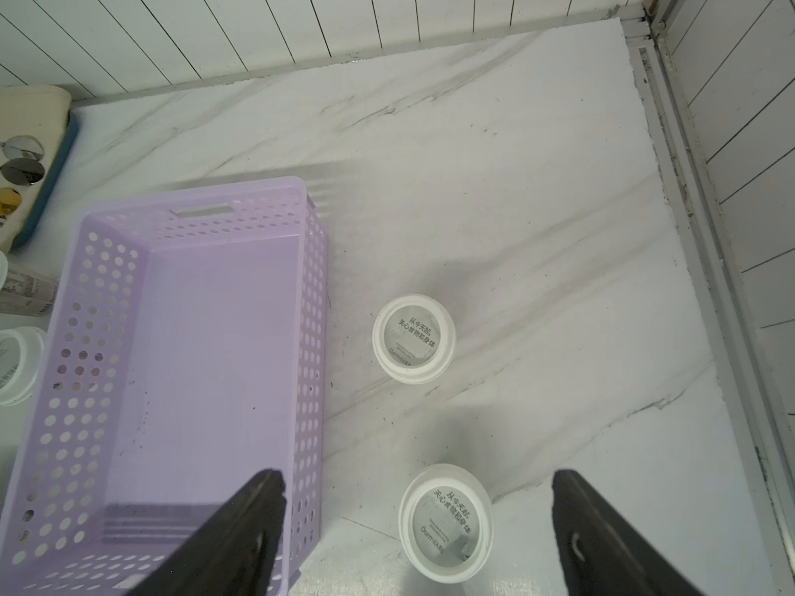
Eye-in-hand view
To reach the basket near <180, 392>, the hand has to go left.
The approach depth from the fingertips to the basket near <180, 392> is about 22 centimetres.
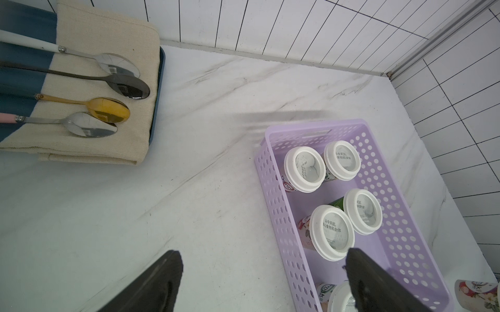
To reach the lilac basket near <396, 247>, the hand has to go right.
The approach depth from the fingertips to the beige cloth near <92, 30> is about 27 centimetres.
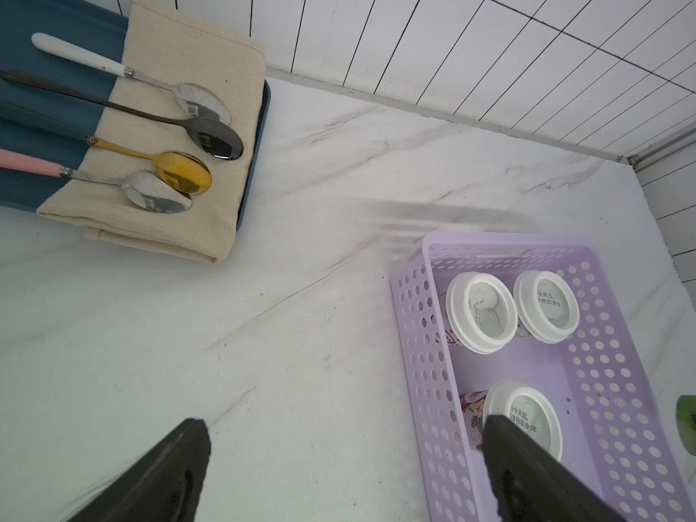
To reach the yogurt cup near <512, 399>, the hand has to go right.
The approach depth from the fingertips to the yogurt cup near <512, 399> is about 11 centimetres.
